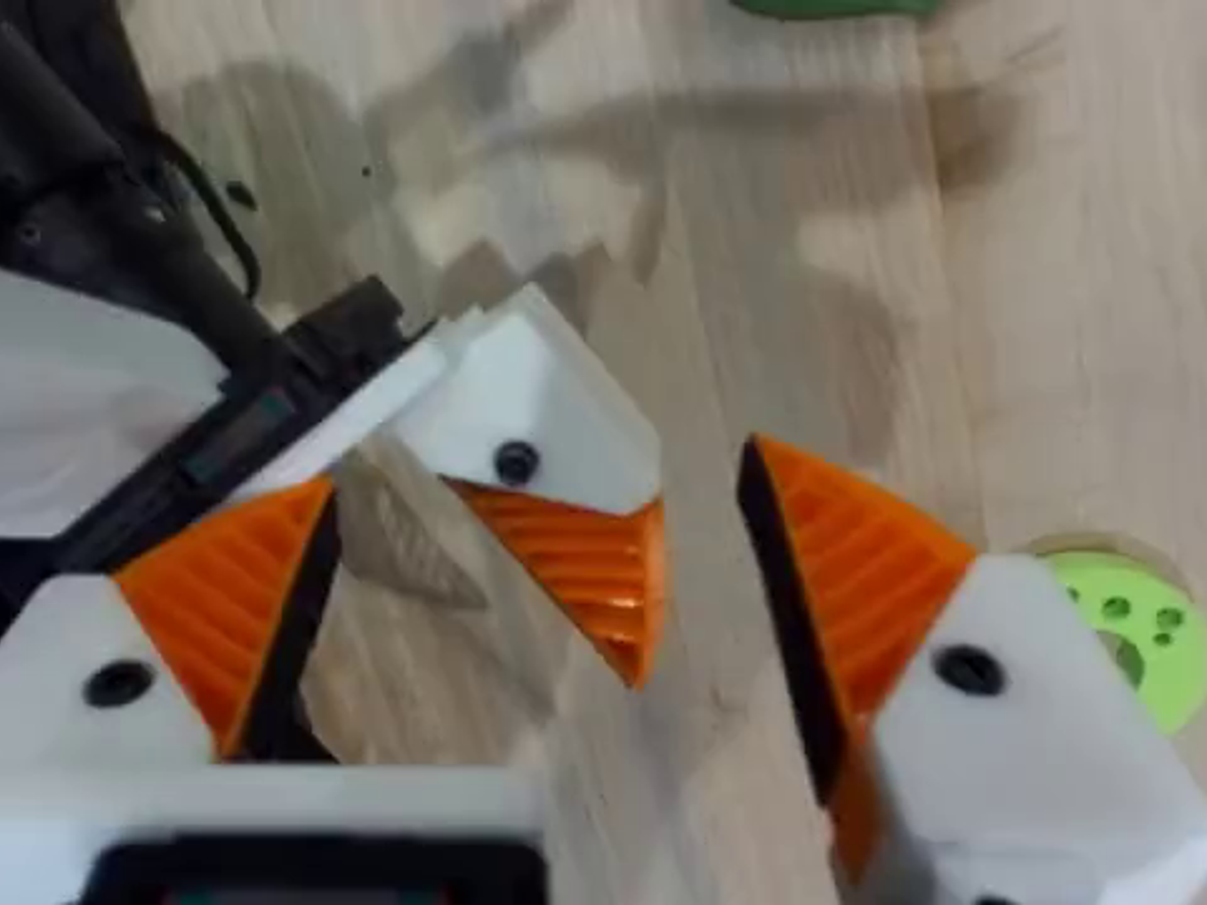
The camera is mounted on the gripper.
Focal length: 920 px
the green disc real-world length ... 7.3 cm
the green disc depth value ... 35.2 cm
